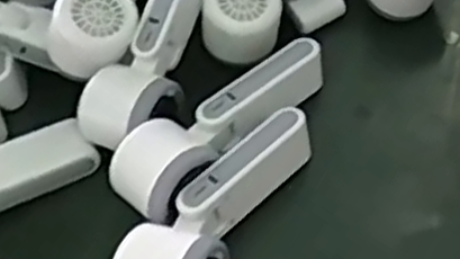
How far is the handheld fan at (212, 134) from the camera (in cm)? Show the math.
Edges: (123, 199), (310, 38)
Actual span ≈ 17.1 cm
Span in pixels = √((310 - 123)² + (199 - 38)²) = 247 px
Focal length ≈ 820 px
Distance = focal length · actual span / span in pixels = 820 · 17.1 / 247 = 56.8 cm
